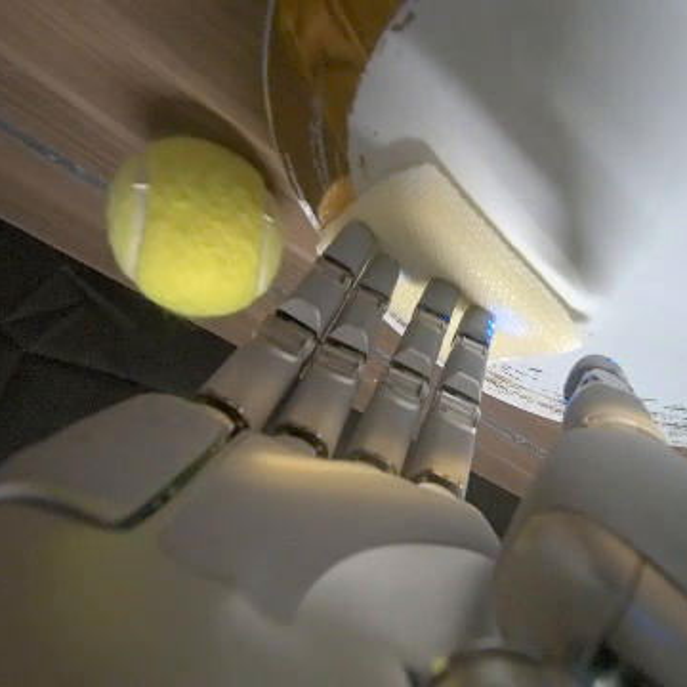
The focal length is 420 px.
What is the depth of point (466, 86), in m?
0.106
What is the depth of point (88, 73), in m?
0.159
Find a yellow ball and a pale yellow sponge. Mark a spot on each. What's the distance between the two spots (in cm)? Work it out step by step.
Yellow ball: pixel (193, 226), depth ≈ 14.0 cm
Pale yellow sponge: pixel (468, 241), depth ≈ 12.9 cm
Gap across the image ≈ 8.9 cm
Depth gap = 14.0 - 12.9 = 1.1 cm
Total distance = √(gap across the image² + depth gap²) = √(8.9² + 1.1²) = 9.0 cm
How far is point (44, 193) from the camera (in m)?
0.263
